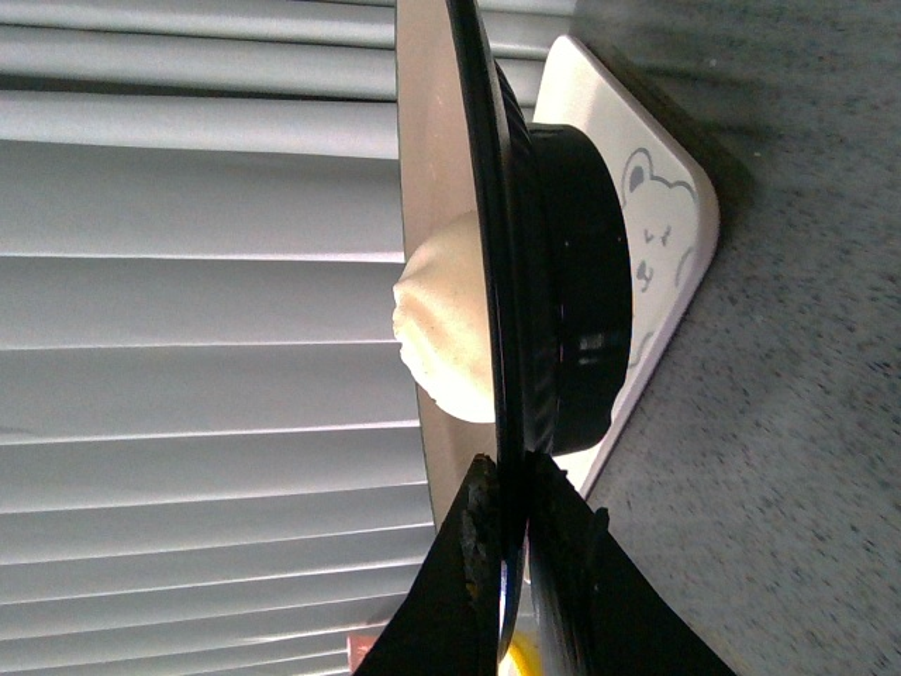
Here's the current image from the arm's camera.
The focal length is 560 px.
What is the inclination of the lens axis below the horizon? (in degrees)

9 degrees

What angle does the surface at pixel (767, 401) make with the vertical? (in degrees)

90 degrees

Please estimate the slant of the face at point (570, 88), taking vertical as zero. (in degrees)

79 degrees

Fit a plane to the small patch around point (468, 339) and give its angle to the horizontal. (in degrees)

45 degrees

